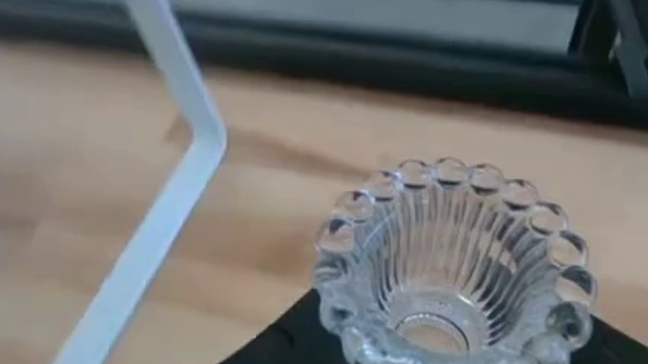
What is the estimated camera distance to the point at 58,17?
269 millimetres

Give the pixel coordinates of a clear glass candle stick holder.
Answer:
(454, 289)

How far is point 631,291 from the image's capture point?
15.0 cm

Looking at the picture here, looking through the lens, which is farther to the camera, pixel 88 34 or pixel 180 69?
pixel 88 34

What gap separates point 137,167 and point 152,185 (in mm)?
14

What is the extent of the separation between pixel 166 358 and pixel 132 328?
0.71 inches

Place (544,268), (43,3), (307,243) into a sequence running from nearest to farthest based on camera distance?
(544,268)
(307,243)
(43,3)

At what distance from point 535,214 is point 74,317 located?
16.2 centimetres

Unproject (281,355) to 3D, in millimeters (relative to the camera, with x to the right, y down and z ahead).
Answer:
(-5, 23, 65)

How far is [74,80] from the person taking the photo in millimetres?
259

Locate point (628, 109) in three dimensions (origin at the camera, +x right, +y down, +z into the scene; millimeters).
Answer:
(119, -29, 183)

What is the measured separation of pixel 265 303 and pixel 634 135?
0.513ft

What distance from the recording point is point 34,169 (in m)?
0.226

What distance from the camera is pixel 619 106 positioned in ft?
0.605

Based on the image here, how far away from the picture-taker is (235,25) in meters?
0.241

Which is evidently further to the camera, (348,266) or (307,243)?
(307,243)

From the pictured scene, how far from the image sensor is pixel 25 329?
17.9cm

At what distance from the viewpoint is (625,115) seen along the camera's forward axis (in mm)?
186
